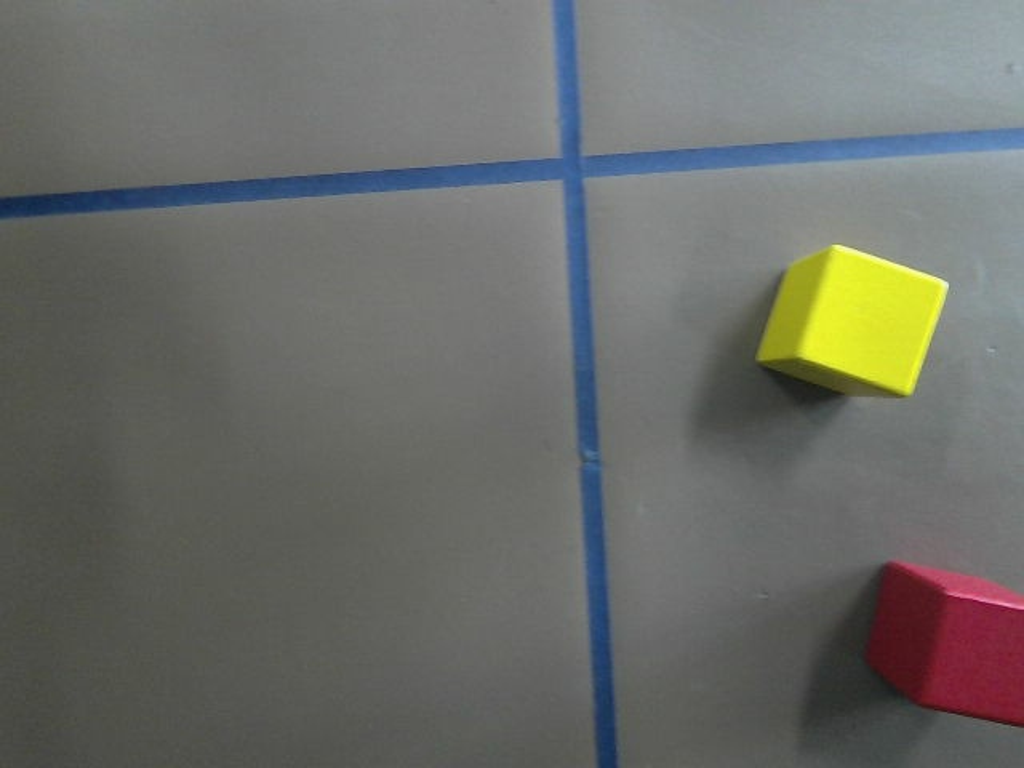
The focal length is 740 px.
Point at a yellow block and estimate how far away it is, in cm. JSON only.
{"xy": [855, 316], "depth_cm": 29.4}
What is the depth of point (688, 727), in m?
0.35
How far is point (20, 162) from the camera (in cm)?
34.2
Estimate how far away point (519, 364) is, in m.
0.34
